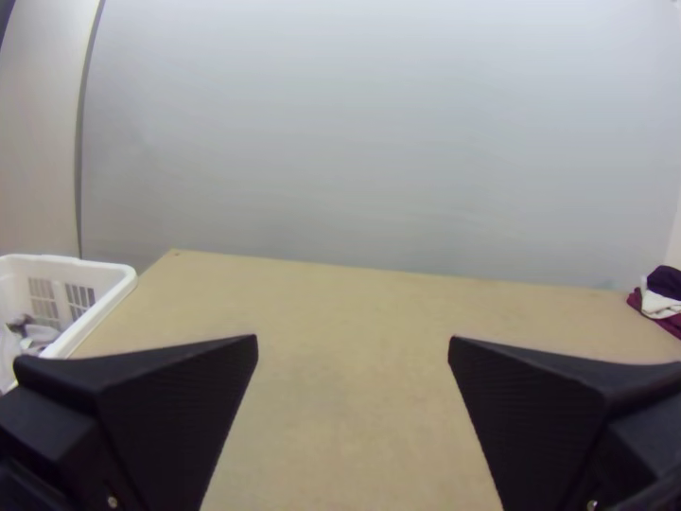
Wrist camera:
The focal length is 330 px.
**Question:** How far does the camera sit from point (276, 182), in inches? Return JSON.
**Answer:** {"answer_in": 25.4}

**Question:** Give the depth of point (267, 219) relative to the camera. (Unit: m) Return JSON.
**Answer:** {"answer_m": 0.670}

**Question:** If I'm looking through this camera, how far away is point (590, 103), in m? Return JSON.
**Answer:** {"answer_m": 0.590}

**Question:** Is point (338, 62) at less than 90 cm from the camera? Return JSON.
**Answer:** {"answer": true}

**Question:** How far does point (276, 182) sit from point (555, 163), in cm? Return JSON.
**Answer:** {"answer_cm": 65.7}

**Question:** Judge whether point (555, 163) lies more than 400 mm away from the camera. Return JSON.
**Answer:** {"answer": true}

